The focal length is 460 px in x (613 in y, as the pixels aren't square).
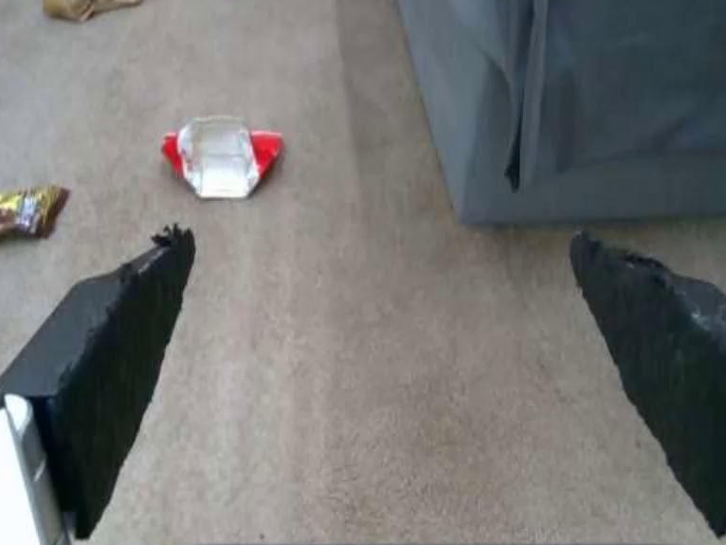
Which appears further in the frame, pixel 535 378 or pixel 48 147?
pixel 48 147

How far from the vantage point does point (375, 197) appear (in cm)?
60.0

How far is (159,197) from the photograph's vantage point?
59.1 centimetres

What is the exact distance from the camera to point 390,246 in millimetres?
555

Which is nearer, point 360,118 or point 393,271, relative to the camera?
point 393,271

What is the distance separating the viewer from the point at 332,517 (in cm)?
38.8

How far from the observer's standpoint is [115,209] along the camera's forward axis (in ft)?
1.891

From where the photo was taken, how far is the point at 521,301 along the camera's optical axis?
20.30 inches

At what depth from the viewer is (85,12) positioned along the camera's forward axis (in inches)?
33.44

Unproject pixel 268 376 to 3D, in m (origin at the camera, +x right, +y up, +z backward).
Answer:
(-0.093, -0.077, -0.457)

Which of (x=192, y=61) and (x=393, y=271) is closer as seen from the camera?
(x=393, y=271)

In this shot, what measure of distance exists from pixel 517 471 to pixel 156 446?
321 mm

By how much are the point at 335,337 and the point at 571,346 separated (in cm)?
24.3

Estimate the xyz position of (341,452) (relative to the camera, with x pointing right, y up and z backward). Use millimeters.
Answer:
(-19, -121, -419)

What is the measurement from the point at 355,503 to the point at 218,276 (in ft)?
0.814

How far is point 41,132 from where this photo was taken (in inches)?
26.02

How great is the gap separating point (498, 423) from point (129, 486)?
33.0 cm

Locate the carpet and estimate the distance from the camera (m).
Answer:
(383, 378), 0.459 m
